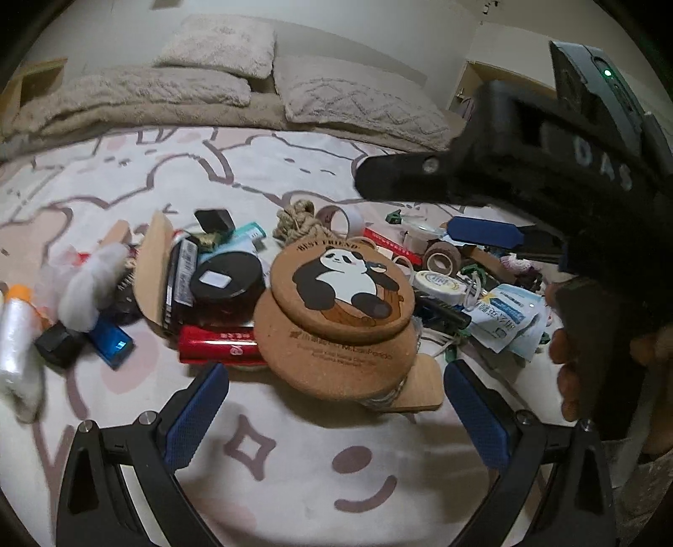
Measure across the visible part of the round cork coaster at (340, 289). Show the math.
Physical span: about 9.2 cm
Edge pixels: (270, 279), (414, 303)
Span in the image = sqrt((414 - 270)^2 + (303 - 279)^2) = 146 px
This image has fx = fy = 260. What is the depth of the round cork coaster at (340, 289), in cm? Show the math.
Depth = focal length * physical span / span in the image = 260 * 9.2 / 146 = 16.4 cm
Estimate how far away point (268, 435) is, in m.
0.119
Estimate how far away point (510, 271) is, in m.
0.268
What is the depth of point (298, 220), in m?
0.221
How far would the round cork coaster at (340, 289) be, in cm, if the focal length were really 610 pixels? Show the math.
Depth = focal length * physical span / span in the image = 610 * 9.2 / 146 = 38.4 cm
